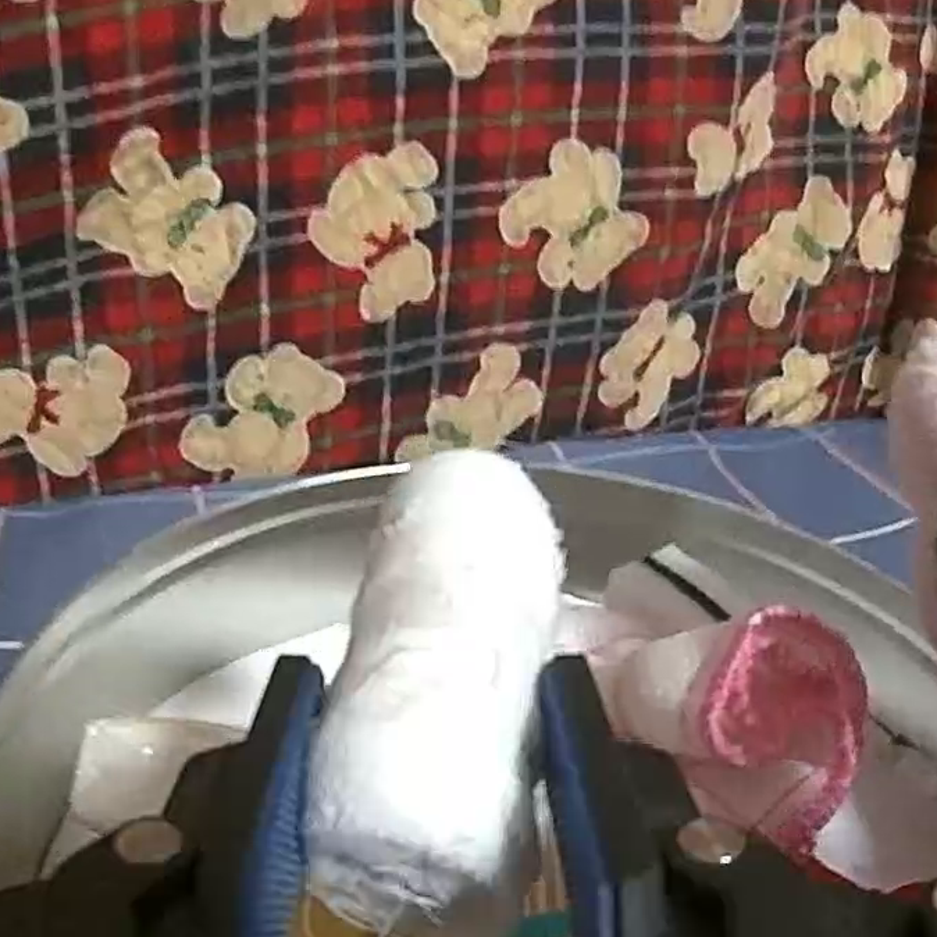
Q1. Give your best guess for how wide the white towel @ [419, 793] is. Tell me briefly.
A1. About 0.026 metres, judging by the image.

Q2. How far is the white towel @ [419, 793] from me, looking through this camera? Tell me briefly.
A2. 0.092 metres, roughly.

